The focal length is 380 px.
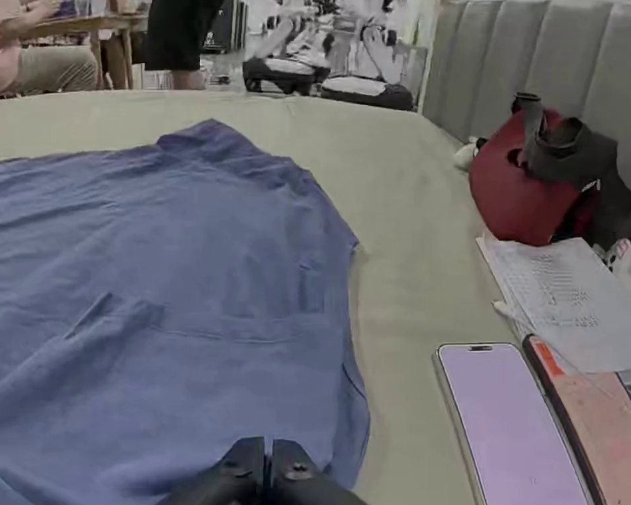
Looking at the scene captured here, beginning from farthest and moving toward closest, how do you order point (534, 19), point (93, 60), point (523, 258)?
1. point (93, 60)
2. point (534, 19)
3. point (523, 258)

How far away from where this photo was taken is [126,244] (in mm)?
310

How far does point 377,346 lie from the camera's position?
259mm

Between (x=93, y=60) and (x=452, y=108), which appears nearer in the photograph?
(x=452, y=108)

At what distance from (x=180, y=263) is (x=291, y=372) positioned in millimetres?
138

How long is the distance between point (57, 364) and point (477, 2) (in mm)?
986

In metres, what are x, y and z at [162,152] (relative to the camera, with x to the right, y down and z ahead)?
(-0.198, -0.134, 0.460)

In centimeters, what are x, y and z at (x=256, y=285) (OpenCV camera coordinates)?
(-4.6, 2.6, 29.2)

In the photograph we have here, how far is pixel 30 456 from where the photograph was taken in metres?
0.14

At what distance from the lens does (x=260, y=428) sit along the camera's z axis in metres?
0.19

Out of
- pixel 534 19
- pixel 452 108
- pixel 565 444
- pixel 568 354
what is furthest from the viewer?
pixel 452 108

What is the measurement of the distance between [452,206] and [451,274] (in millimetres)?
171

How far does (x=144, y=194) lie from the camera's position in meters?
0.39

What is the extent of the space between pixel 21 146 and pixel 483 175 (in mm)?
736

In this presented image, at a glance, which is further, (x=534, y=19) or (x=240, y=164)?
(x=534, y=19)

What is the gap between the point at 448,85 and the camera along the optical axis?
87.1cm

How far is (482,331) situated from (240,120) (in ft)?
1.95

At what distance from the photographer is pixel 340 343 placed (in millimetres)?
253

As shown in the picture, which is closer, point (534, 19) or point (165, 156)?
point (165, 156)

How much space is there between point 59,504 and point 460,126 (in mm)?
924

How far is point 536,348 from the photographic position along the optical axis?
10.39 inches

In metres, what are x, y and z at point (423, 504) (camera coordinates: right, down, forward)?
(0.060, 0.130, 0.166)

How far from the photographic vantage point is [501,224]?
43.0 cm
